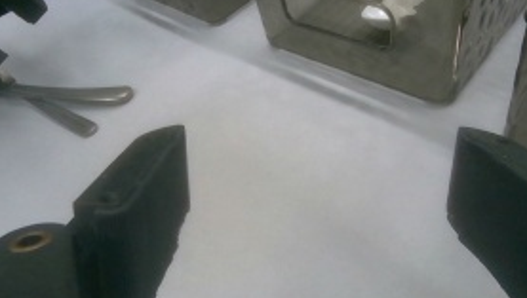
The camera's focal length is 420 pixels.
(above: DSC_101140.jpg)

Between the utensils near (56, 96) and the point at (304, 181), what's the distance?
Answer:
224 millimeters
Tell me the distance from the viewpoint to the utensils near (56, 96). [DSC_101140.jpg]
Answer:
335 millimeters
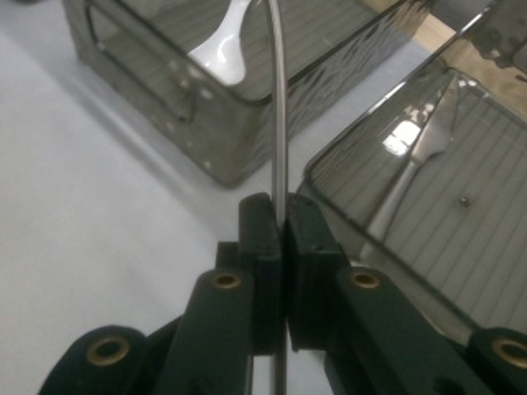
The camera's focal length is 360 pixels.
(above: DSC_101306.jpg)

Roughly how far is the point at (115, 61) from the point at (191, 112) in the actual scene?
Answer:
66 millimeters
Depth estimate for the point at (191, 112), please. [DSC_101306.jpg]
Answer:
181 millimeters
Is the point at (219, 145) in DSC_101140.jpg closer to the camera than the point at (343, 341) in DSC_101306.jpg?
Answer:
no
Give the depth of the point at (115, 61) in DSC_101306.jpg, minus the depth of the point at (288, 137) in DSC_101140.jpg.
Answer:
-51 millimeters
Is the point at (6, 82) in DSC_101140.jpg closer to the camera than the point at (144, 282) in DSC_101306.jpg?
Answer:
no
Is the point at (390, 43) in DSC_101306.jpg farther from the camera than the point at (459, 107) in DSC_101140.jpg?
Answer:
yes
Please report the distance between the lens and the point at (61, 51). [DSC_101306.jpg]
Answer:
239 millimeters
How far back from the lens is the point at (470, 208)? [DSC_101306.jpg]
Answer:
253 millimeters
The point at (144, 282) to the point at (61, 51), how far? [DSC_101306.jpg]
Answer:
174 millimeters
